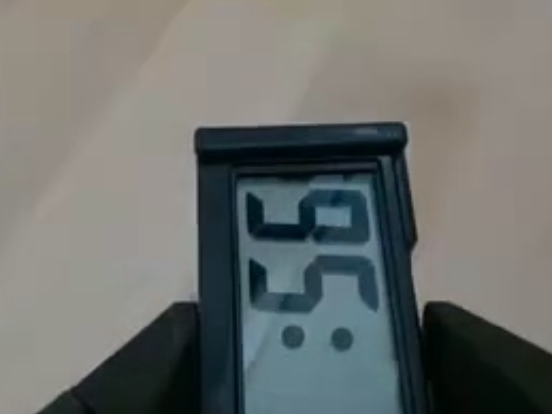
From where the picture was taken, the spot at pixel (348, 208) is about 0.104 metres away.
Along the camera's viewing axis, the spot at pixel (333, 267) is 0.100 metres out.
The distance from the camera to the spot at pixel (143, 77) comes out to 0.195 metres.
